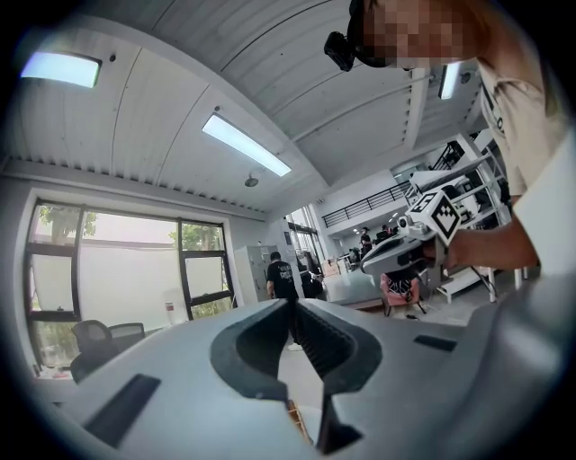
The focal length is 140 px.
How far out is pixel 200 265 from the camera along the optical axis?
223.2 centimetres

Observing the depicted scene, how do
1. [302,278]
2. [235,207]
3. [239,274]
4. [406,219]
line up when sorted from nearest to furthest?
1. [406,219]
2. [239,274]
3. [235,207]
4. [302,278]

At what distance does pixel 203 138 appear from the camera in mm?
1258

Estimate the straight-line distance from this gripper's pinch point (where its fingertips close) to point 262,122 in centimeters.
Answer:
159.5

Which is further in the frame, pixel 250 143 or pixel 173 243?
pixel 173 243

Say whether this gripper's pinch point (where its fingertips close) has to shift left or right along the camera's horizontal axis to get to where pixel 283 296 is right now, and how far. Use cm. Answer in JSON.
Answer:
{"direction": "left", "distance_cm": 11.1}

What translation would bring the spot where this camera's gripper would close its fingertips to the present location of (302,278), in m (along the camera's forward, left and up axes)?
(3.659, -0.365, -1.298)

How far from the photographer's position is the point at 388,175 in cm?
525.7

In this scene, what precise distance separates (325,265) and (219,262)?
4.896 metres

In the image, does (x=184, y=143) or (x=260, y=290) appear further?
(x=260, y=290)

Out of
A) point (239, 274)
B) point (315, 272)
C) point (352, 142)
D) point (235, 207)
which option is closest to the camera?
point (352, 142)

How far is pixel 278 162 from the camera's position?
62.23 inches

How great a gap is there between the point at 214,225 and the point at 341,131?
296.2cm

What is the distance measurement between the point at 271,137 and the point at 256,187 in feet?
3.635

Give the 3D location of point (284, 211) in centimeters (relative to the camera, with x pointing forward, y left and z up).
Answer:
(345.9, 12.8, 52.7)

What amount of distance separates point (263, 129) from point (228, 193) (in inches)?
57.13

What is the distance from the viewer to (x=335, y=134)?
5.617 ft

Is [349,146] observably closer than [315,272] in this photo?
Yes

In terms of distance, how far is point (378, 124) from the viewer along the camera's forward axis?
1.581 meters

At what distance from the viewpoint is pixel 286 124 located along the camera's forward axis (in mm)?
1431

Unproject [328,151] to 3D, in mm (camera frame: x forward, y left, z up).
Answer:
(2050, -659, 1366)

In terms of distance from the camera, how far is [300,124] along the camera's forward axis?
147.1 centimetres

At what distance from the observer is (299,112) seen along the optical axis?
4.279 feet

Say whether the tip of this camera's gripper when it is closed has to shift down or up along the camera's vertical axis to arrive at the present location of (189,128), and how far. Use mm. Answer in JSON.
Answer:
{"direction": "up", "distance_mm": 1185}

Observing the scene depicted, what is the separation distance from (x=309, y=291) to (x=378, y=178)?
5.653m

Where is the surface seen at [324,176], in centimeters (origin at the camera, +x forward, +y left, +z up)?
(274.8, -74.1, 119.5)

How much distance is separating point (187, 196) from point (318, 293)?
3.993 meters
